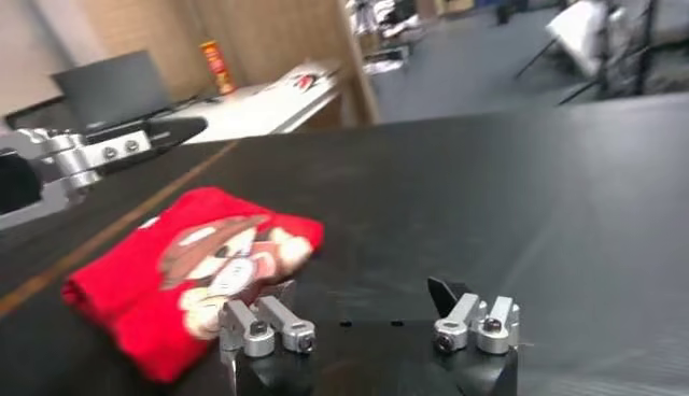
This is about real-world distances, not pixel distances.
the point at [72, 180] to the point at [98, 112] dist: 5.2 feet
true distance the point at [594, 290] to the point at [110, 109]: 5.7 feet
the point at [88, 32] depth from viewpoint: 5.2 feet
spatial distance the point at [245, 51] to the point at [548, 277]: 4.9 feet
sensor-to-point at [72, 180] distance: 0.6 feet
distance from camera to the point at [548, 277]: 1.0 feet
